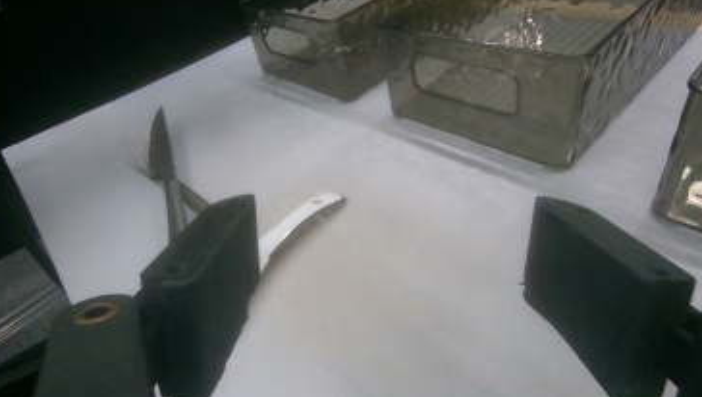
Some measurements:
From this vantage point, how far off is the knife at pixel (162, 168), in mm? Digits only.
344

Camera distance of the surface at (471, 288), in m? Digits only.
0.216

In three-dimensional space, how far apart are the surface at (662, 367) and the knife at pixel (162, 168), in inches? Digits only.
13.7

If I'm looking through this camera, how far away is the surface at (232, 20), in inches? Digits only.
41.4

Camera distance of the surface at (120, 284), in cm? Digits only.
26.8

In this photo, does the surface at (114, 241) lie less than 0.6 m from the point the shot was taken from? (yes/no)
yes

